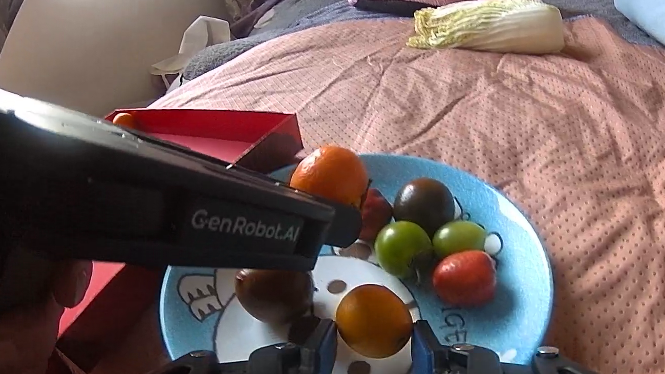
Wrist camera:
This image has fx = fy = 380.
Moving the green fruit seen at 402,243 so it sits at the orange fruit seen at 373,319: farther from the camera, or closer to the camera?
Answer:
Closer.
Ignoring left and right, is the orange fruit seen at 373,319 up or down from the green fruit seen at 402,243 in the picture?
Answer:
Down.
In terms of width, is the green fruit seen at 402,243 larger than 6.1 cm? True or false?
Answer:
False.
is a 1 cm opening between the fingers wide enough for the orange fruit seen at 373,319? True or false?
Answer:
False.
